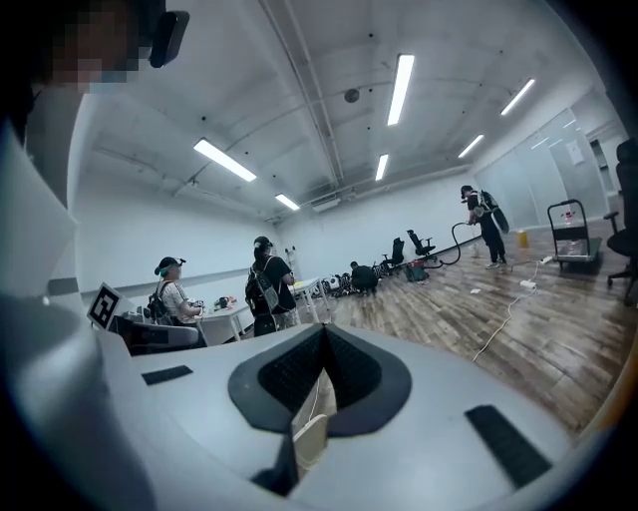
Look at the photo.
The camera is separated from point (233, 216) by 3.92 metres.
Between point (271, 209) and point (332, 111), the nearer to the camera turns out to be point (332, 111).
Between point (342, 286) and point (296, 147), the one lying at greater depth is point (342, 286).
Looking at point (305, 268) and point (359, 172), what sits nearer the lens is point (359, 172).
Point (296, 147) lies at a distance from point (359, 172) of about 2.62 metres.
